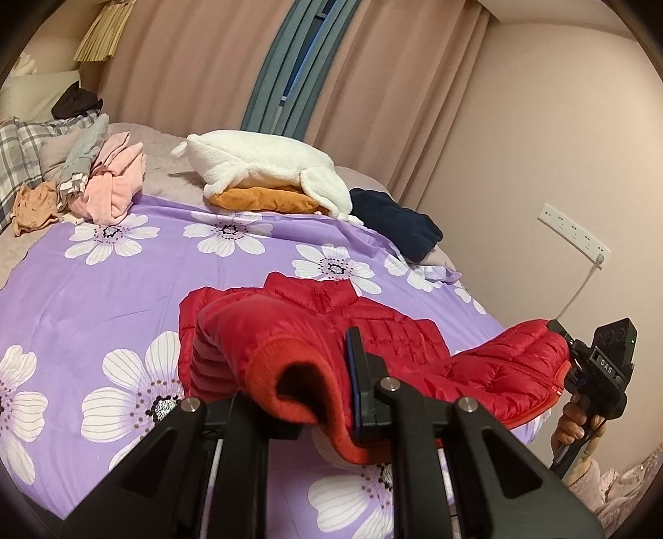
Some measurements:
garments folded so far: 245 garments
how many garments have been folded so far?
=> 245 garments have been folded so far.
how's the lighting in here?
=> soft, fairly even indoor light
How far does the camera sit from the orange garment at (268, 200)? In cm, please.
=> 64.7 centimeters
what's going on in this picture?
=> a gripper is holding up a red puffy garment over a bed with a purple floral cover, while a hand at the right holds another black device near the other end of it.
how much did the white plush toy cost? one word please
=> unknown
